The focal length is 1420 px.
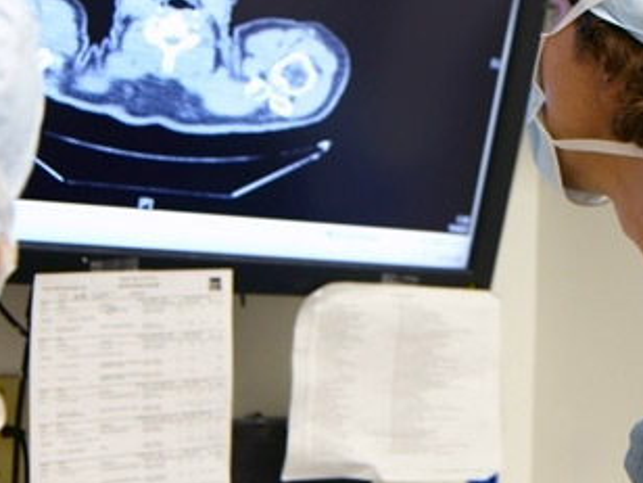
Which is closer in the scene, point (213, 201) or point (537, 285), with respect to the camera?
point (213, 201)

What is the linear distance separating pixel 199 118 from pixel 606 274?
29.5 inches

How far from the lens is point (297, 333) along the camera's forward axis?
5.92ft

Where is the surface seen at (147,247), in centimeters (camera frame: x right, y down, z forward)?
(-19, 1, 164)

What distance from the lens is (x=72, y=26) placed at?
1542 mm

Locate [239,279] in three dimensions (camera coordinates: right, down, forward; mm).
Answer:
(-96, 44, 1719)

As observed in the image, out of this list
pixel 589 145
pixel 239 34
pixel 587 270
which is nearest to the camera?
pixel 589 145

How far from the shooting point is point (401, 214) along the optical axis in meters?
1.80

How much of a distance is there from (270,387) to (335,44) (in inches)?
19.1

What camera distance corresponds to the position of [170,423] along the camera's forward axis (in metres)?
1.69

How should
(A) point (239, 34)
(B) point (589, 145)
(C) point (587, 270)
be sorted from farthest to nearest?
(C) point (587, 270) → (A) point (239, 34) → (B) point (589, 145)

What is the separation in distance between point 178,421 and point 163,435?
0.08ft

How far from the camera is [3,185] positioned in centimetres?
80

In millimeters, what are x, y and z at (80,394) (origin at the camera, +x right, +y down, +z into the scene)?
(-264, 167, 1639)

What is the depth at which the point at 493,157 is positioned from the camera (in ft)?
6.06

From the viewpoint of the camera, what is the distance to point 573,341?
217 centimetres

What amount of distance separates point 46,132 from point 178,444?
0.40 m

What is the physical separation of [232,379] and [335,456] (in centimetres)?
18

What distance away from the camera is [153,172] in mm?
1619

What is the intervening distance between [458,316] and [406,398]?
13cm

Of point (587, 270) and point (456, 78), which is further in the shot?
point (587, 270)

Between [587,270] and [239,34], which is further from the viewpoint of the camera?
[587,270]

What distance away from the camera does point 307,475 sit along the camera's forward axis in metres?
1.81
